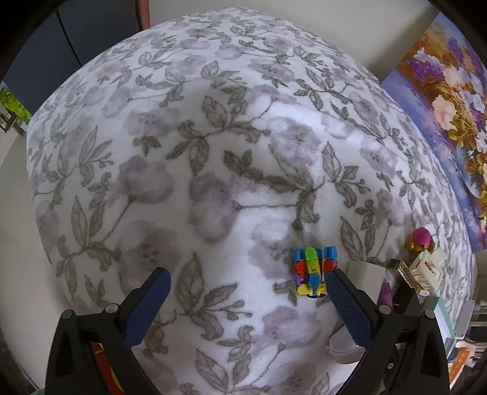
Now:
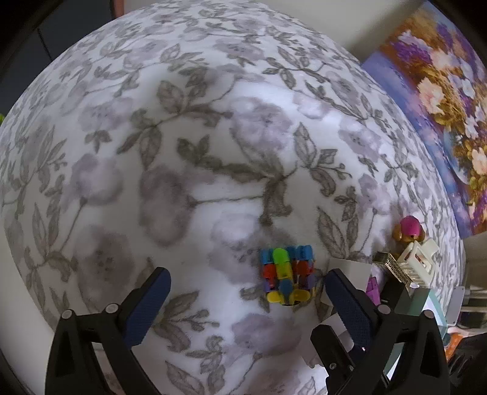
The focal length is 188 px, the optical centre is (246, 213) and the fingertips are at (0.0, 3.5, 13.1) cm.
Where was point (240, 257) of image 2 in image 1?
[276, 256]
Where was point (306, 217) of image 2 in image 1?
[331, 225]
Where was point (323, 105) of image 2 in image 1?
[347, 126]
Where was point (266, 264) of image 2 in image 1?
[298, 261]
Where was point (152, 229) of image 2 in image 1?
[200, 227]
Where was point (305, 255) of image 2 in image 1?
[331, 254]
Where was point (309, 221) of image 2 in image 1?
[333, 228]
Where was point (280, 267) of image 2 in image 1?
[310, 263]
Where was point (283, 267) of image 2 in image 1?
[313, 263]
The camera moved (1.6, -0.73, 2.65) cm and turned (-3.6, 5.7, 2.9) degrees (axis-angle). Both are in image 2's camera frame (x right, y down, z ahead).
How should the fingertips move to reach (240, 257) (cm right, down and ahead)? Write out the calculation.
Match in image 1: (276, 256)
Lens distortion: small
With the camera's turn undone = (276, 256) rotated by (3.6, -5.7, -2.9) degrees = (259, 242)
Disparity in x = 259 - 240 = 19 px
Pixels from centre = 259 - 246 = 13 px
Depth = (focal length * move right - pixels from centre * move ahead) / disparity = (188 * 1.6 - 13 * 2.65) / 19 = (300.8 - 34.45) / 19 = 266.35 / 19 = 14.0 cm
Right of the camera = (x - centre x) * depth / focal length = (240 - 246) * 14.0 / 188 = -0.4 cm
Down from the camera = (y - centre y) * depth / focal length = (257 - 213) * 14.0 / 188 = 3.3 cm
Offset = (right, down, depth) - fingertips = (-0.4, 3.3, 14.0) - (0.0, 3.5, 13.1) = (-0.4, -0.2, 0.9) cm
Between the fingers? maybe
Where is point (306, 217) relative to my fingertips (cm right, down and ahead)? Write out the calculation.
Match in image 1: (331, 225)
Lens distortion: small
With the camera's turn undone = (331, 225) rotated by (3.6, -5.7, -2.9) degrees = (309, 209)
Disparity in y = 209 - 217 = -8 px, too small to triangulate
Depth by eye: about 16.0 cm
Right of the camera: about 5.3 cm
Down from the camera: about 0.4 cm
Offset = (right, down, depth) - fingertips = (5.3, 0.4, 16.0) - (0.0, 3.5, 13.1) = (5.3, -3.1, 2.9) cm
Between the fingers? no
